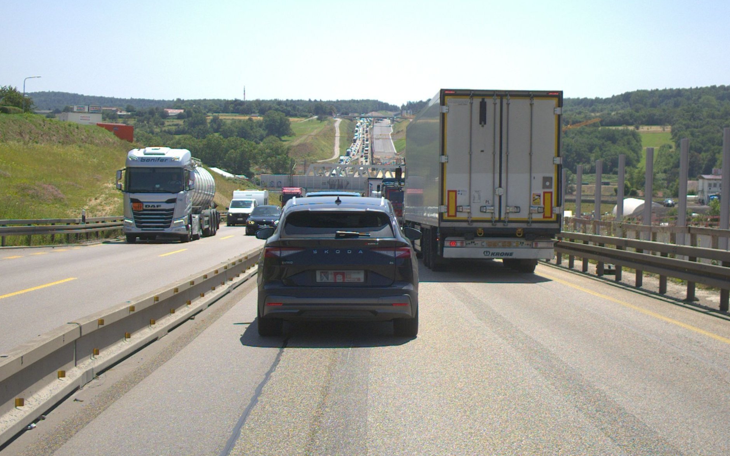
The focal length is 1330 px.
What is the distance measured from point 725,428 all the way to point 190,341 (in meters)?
7.12

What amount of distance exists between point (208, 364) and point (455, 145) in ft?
50.7

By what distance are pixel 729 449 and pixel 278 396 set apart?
3.68m

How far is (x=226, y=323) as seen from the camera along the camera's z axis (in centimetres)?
1699

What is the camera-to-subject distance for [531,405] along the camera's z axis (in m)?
10.3

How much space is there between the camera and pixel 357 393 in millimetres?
10916

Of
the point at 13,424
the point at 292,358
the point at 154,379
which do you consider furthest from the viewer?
the point at 292,358

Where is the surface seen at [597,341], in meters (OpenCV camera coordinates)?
(2.66, 1.29, 15.26)

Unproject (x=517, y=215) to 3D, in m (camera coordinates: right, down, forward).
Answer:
(3.19, -0.25, 27.81)

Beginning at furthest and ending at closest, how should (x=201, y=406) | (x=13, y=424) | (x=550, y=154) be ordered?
(x=550, y=154)
(x=201, y=406)
(x=13, y=424)

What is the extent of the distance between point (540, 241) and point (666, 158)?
20519 millimetres

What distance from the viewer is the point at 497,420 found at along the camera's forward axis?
9.59 meters

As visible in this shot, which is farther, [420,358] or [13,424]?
[420,358]

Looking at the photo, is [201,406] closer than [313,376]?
Yes

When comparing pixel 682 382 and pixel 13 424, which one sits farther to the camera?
pixel 682 382

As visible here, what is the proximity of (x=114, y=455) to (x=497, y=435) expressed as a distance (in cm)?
253

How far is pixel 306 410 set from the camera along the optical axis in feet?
32.5

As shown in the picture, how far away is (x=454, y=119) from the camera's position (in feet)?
90.4

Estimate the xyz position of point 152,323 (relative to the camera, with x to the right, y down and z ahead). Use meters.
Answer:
(-2.28, 1.02, 14.31)

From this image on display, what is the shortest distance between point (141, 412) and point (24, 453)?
1628 millimetres

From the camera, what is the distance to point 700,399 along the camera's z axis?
1073 centimetres

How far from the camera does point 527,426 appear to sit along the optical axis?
9229 millimetres

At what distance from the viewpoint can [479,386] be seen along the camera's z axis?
11.3 m
